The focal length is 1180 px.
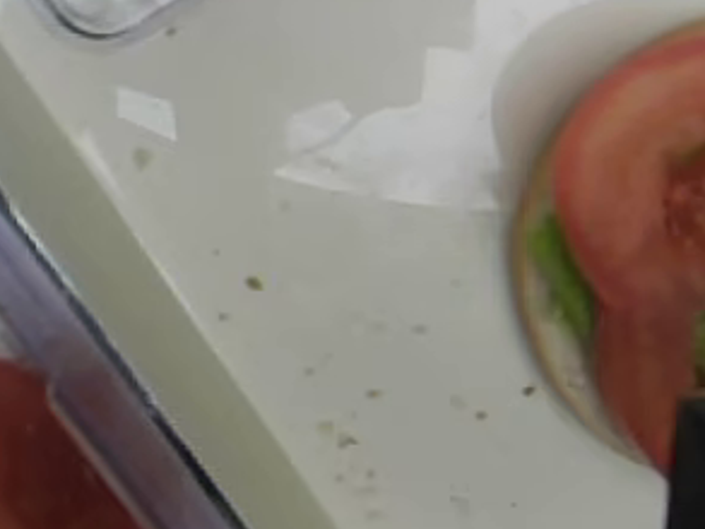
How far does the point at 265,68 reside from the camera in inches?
8.36

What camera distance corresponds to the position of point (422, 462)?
0.246 m

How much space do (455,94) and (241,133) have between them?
1.58 inches

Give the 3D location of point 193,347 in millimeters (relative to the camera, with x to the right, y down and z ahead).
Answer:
(-31, 16, 231)

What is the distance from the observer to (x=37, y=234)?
213 mm

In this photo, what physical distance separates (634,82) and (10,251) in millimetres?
117

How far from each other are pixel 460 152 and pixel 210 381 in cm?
6.7

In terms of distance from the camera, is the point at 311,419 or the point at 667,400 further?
the point at 311,419

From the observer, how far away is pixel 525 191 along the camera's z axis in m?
0.224

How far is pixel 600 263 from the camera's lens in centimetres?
20.7

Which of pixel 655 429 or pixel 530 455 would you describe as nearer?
pixel 655 429

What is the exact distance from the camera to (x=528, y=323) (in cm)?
23.1

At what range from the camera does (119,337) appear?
21.2cm

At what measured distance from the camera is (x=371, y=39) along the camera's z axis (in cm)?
21.2

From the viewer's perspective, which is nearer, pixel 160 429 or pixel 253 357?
pixel 160 429

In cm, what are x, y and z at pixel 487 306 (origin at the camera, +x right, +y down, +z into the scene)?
(2.6, 0.8, 23.4)

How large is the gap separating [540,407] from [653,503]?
1.37 inches

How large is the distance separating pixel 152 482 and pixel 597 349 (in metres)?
0.085

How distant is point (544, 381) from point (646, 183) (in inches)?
2.22

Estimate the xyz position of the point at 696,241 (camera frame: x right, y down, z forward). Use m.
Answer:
(0.058, -0.004, 0.204)

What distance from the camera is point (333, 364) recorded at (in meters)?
0.236
